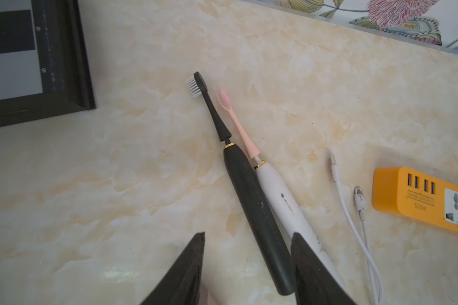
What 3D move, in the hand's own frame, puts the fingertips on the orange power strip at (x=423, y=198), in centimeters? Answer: right 18.8; down 4.6; forward 8.1
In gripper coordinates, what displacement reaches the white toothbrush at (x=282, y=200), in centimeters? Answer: right 3.2; down 3.3; forward 6.5
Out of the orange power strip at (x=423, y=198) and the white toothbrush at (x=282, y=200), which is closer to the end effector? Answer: white toothbrush
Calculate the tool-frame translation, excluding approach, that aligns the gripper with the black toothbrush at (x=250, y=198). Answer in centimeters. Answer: right 0.1; down 2.8
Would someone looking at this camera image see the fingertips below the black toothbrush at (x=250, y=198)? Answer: yes
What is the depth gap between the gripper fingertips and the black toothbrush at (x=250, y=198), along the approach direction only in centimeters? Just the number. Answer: 6.2
